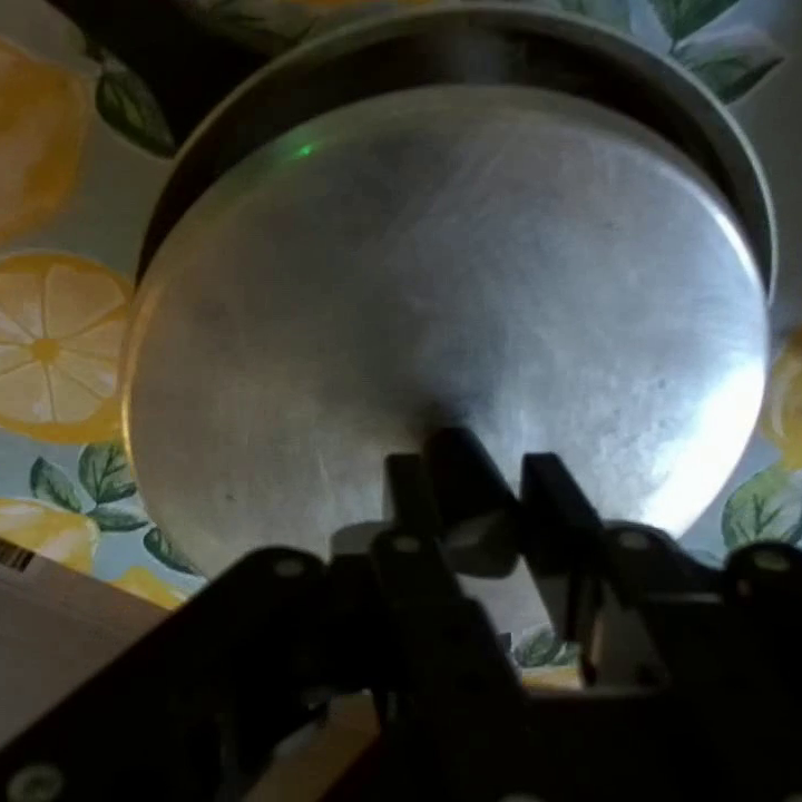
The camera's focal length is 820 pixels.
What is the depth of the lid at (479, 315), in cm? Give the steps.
Real span ~ 13.3 cm
Edge pixels: (126, 347), (763, 291)
Span in the image = sqrt((763 - 126)**2 + (347 - 291)**2) = 639 px
Distance = focal length * real span / span in the image = 820 * 13.3 / 639 = 17.1 cm
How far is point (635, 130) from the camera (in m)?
0.16
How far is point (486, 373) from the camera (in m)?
0.17
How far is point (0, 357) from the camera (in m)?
0.28
